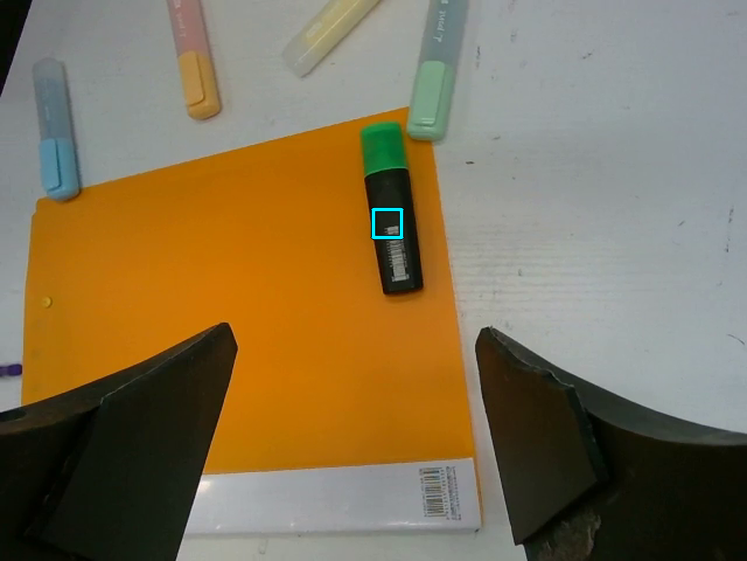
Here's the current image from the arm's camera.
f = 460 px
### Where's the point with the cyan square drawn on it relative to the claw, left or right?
right

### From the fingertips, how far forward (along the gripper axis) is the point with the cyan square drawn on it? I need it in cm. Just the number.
11.6

